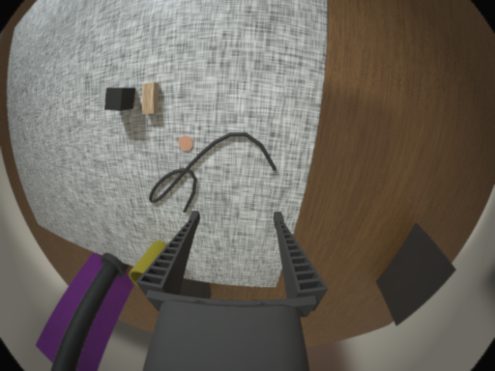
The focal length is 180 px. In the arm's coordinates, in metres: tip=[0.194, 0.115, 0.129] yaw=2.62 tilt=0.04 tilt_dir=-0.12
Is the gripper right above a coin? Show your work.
Coin: at (186, 143)
Spot straight below the gripper: (242, 175)
Offset right in the image ≈ -0.083 m
Offset up in the image ≈ 0.052 m
Image right, in the arm's axes = (cos(yaw), sin(yaw)) = (cos(2.62), sin(2.62)) = (-0.867, 0.498)
Image up, in the arm's axes = (-sin(yaw), cos(yaw)) = (-0.498, -0.867)
Move = offset right · image right + offset up · image up = -0.083 · (-0.867, 0.498) + 0.052 · (-0.498, -0.867) = (0.046, -0.086) m
New position = tip + move = (0.194, 0.115) + (0.046, -0.086) = (0.240, 0.029) m
Distance to move = √(0.046² + (-0.086)²) = 0.098 m
Lined up (within 0.02 m)? 0.098 ≥ 0.02, so no
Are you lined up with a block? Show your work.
Block: at (150, 98)
Spot straight below the gripper: (242, 175)
Offset right in the image ≈ -0.130 m
Offset up in the image ≈ 0.126 m
Image right, in the arm's axes = (cos(yaw), sin(yaw)) = (cos(2.62), sin(2.62)) = (-0.867, 0.498)
Image up, in the arm's axes = (-sin(yaw), cos(yaw)) = (-0.498, -0.867)
Move = offset right · image right + offset up · image up = -0.130 · (-0.867, 0.498) + 0.126 · (-0.498, -0.867) = (0.050, -0.174) m
New position = tip + move = (0.194, 0.115) + (0.050, -0.174) = (0.244, -0.059) m
Distance to move = √(0.050² + (-0.174)²) = 0.181 m
Lined up (within 0.02 m)? 0.181 ≥ 0.02, so no
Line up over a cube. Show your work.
Cube: at (119, 99)
Spot straight below the gripper: (242, 175)
Offset right in the image ≈ -0.172 m
Offset up in the image ≈ 0.133 m
Image right, in the arm's axes = (cos(yaw), sin(yaw)) = (cos(2.62), sin(2.62)) = (-0.867, 0.498)
Image up, in the arm's axes = (-sin(yaw), cos(yaw)) = (-0.498, -0.867)
Move = offset right · image right + offset up · image up = -0.172 · (-0.867, 0.498) + 0.133 · (-0.498, -0.867) = (0.083, -0.201) m
New position = tip + move = (0.194, 0.115) + (0.083, -0.201) = (0.277, -0.086) m
Distance to move = √(0.083² + (-0.201)²) = 0.217 m
Lined up before the move (within 0.02 m)? 0.217 ≥ 0.02, so no
